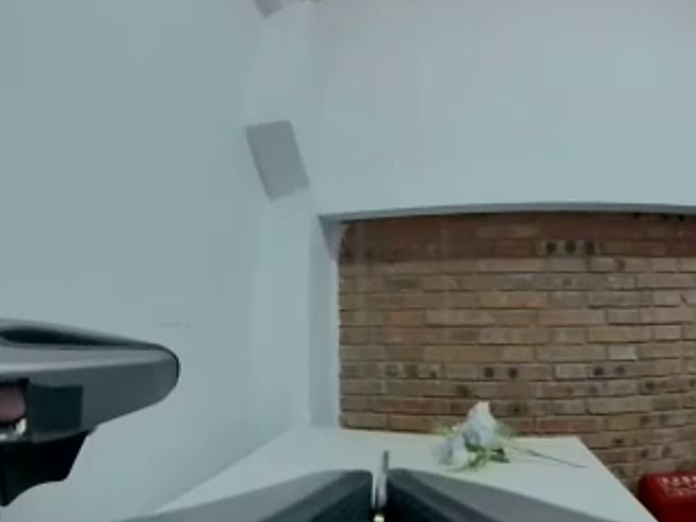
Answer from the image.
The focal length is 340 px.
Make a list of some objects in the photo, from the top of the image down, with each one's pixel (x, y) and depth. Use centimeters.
1. white flower: [480, 428]; 68.8 cm
2. white flower: [453, 453]; 67.3 cm

